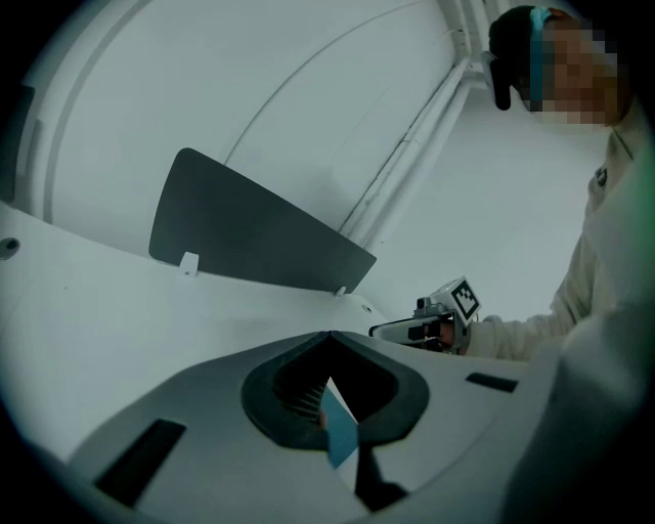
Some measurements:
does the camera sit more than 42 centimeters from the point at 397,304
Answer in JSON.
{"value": true}

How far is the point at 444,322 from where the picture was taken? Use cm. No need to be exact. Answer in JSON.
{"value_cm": 20}

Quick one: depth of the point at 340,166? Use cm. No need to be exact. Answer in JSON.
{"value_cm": 52}

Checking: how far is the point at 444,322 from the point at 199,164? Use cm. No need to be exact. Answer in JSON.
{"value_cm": 50}

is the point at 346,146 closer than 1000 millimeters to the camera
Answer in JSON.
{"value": true}

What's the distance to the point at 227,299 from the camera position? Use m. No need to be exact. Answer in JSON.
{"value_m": 0.32}

